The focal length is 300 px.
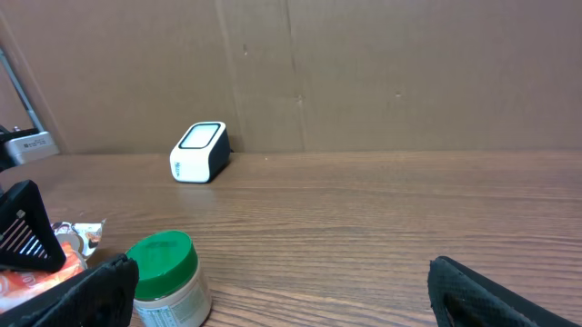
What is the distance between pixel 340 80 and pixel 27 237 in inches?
20.15

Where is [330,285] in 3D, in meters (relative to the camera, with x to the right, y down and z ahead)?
(0.046, 0.134, 0.319)

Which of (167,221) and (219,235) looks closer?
(219,235)

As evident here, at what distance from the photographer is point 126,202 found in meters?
0.55

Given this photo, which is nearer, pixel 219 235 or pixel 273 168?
pixel 219 235

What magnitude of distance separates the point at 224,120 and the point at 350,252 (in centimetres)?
45.2

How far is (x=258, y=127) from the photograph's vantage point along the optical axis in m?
0.67

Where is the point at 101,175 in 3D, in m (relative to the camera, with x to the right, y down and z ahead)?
(-0.440, 0.032, 0.689)

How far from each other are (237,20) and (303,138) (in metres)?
0.27

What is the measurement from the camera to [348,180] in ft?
1.70

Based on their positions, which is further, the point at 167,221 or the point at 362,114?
the point at 362,114

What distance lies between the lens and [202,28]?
0.61 meters

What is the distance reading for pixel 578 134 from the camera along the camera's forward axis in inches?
19.72

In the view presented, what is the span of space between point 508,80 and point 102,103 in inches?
36.10

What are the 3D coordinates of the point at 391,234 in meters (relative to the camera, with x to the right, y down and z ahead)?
(0.132, 0.094, 0.379)

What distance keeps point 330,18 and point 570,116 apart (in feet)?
1.45

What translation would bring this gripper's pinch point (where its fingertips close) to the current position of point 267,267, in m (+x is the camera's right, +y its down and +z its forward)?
(-0.025, 0.092, 0.261)

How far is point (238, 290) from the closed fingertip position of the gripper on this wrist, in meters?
0.27

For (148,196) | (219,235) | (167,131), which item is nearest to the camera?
(219,235)

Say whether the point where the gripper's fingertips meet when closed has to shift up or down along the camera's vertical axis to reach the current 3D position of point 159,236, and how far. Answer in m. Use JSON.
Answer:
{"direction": "down", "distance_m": 0.041}

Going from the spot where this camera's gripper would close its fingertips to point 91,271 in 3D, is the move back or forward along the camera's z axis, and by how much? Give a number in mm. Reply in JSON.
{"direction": "back", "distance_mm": 18}

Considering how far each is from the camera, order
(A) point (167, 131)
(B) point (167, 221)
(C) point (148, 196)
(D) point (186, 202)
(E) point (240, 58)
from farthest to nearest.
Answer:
(A) point (167, 131), (E) point (240, 58), (C) point (148, 196), (D) point (186, 202), (B) point (167, 221)

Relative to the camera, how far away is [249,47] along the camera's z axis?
0.60 metres

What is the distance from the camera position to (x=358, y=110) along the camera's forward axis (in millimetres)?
591

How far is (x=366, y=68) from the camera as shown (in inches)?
21.79

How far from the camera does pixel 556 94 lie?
1.594 ft

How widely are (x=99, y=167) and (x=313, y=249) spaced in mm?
635
